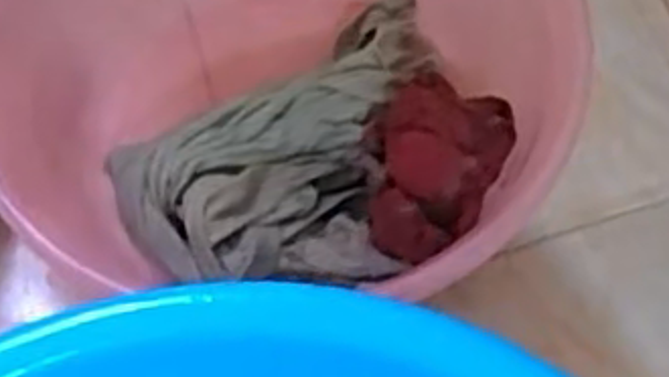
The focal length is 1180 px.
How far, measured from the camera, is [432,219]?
2.134 feet

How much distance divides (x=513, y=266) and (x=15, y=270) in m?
0.30

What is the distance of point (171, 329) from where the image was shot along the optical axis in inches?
21.03

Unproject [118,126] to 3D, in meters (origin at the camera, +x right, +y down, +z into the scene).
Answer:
(-0.141, -0.041, 0.779)

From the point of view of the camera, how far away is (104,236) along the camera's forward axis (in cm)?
76.3

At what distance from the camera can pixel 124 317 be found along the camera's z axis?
54.0cm

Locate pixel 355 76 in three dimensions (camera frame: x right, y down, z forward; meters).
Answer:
(0.013, -0.068, 0.716)

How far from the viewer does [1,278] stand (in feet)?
2.43

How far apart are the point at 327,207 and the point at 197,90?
142mm

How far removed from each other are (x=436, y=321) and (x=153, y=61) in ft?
1.10

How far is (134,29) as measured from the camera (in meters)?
0.78

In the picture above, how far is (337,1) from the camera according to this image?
31.31 inches

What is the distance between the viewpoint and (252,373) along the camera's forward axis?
55.4 centimetres

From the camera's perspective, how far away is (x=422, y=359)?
1.746ft

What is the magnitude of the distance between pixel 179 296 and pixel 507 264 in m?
0.25

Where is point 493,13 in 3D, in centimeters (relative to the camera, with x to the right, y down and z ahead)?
(10.6, -11.7, 77.8)

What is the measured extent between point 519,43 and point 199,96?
0.22m
